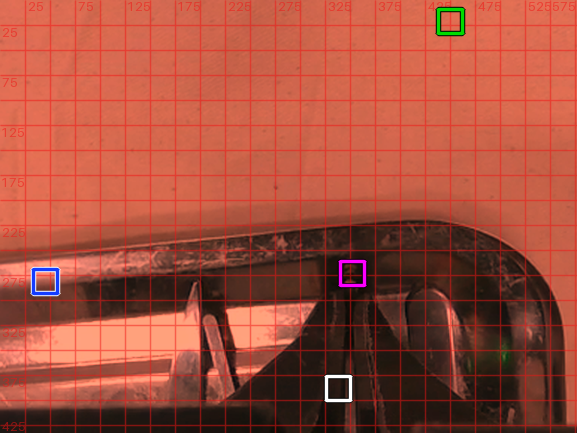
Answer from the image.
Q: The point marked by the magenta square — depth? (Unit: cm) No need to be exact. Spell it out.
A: Fourteen centimetres.
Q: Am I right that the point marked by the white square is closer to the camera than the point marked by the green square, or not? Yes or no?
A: Yes.
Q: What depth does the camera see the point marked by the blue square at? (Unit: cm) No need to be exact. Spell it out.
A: Fifteen centimetres.
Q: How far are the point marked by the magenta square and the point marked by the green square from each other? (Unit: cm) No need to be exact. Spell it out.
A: Six centimetres.
